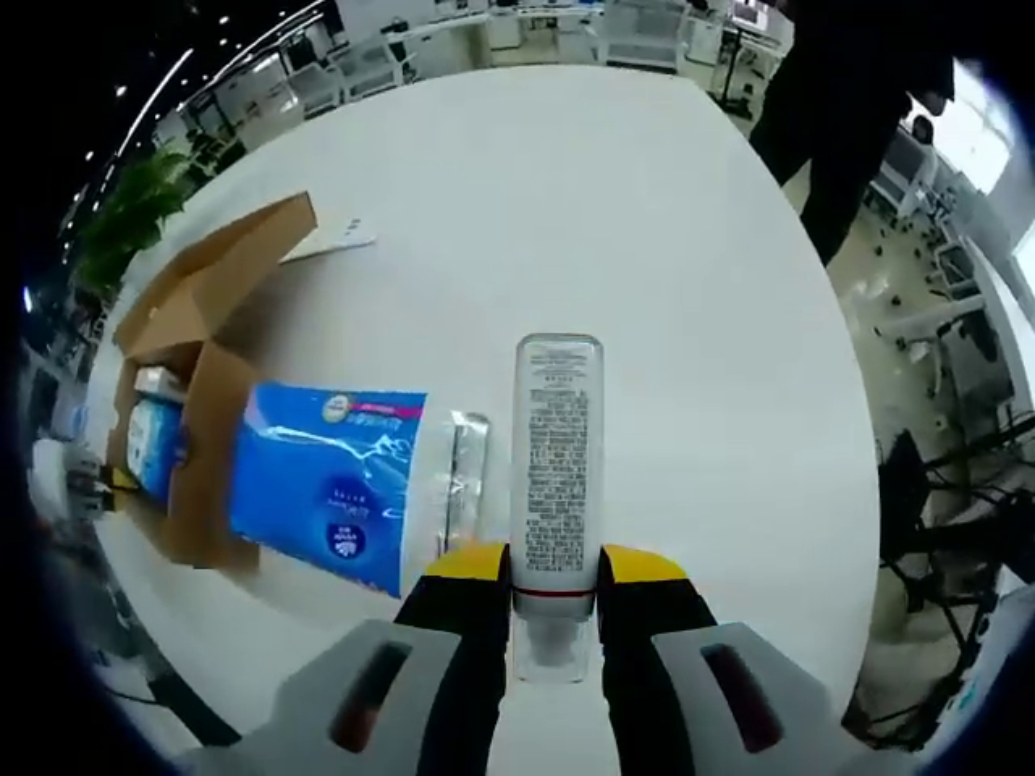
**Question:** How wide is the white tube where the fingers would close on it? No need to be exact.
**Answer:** 0.03 metres.

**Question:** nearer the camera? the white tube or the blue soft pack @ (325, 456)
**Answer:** The white tube.

